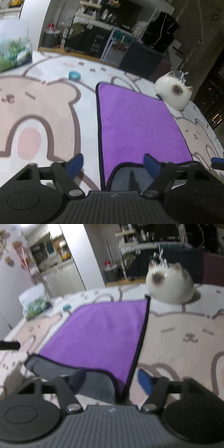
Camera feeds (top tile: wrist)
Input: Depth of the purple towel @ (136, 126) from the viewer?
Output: 31 cm
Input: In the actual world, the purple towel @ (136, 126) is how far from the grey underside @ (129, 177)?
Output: 15 cm
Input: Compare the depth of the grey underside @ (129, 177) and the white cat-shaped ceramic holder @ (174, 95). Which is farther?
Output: the white cat-shaped ceramic holder
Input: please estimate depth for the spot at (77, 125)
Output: 25 cm
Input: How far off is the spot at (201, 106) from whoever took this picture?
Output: 251 cm
